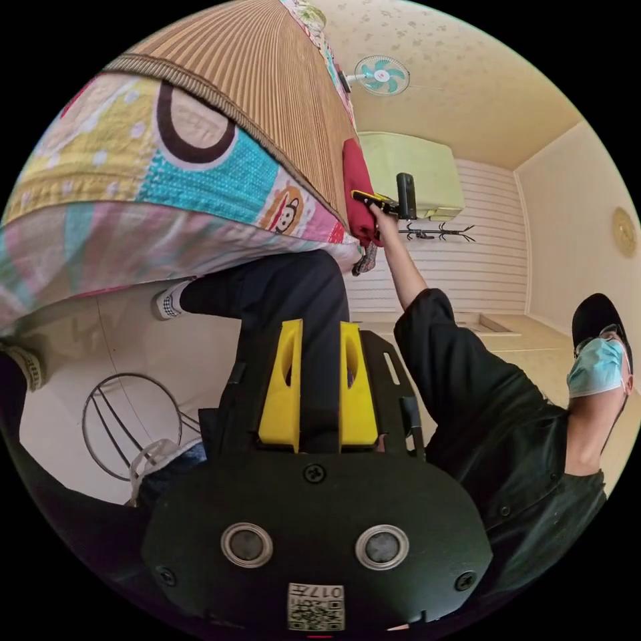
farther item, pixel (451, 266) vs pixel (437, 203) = pixel (451, 266)
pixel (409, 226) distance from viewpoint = 1.98 m
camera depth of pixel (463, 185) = 1.56 m
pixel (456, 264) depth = 2.04 m
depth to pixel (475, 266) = 1.95 m
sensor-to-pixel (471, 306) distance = 2.17 m
